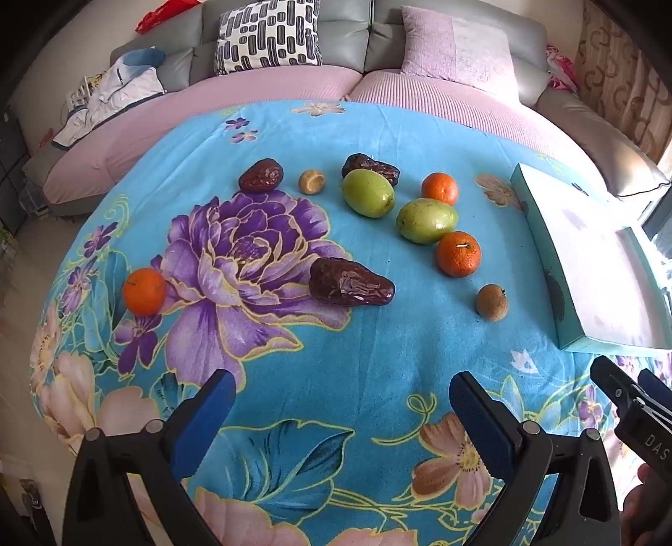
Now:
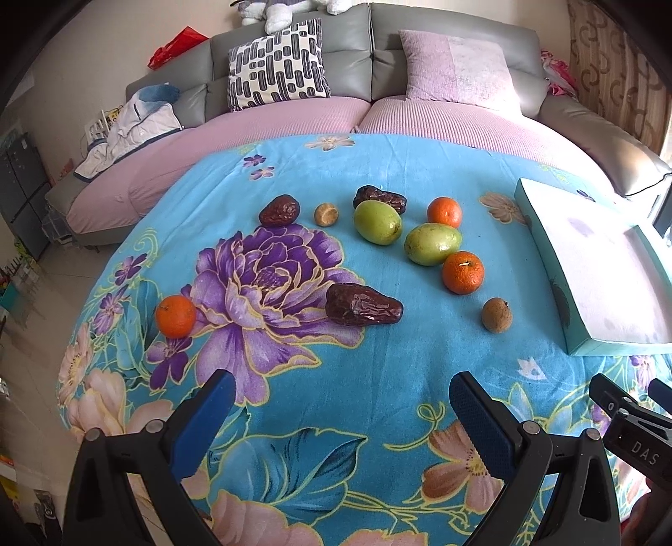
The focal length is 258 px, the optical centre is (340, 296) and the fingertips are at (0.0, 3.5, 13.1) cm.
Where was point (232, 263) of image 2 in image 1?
[207, 231]
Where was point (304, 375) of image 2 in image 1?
[284, 360]
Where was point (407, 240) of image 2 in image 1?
[400, 214]
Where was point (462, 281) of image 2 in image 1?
[458, 263]
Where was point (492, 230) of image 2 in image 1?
[488, 212]
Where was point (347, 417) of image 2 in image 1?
[331, 408]
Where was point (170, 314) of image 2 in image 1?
[138, 289]
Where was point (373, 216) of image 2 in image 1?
[364, 187]
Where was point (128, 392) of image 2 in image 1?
[96, 377]
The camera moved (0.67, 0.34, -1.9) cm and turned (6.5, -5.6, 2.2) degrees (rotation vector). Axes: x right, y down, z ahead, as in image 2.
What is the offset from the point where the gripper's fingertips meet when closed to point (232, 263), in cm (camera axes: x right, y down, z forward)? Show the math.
Same point in image 1: (207, 231)
Lens distortion: too large to triangulate
Estimated depth ≈ 23.3 cm
Right of the camera ≈ -10.4 cm
Down from the camera ≈ -3.2 cm
From the fingertips = (right, down, depth) − fingertips = (-10.4, -3.2, 23.3) − (0.0, 3.5, 13.1) = (-10.4, -6.7, 10.2) cm
Between the fingers? no
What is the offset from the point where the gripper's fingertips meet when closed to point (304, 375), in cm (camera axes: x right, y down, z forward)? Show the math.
Same point in image 1: (284, 360)
Lens distortion: small
Corrected for the turn = (284, 360) rotated by (-6.5, 5.6, -2.2) degrees = (312, 392)
Shift in y = 392 − 375 = 17 px
Pixels from centre = 392 − 296 = 96 px
Depth = (focal length × move down − pixels from centre × move ahead) ÷ shift = (258 × 0.34 − 96 × (-1.9)) ÷ 17 = (87.72 − (-182.4)) ÷ 17 = 270.12 ÷ 17 = 15.9 cm
Right of the camera ≈ -2.3 cm
Down from the camera ≈ 5.1 cm
From the fingertips = (right, down, depth) − fingertips = (-2.3, 5.1, 15.9) − (0.0, 3.5, 13.1) = (-2.3, 1.6, 2.8) cm
Between the fingers? no
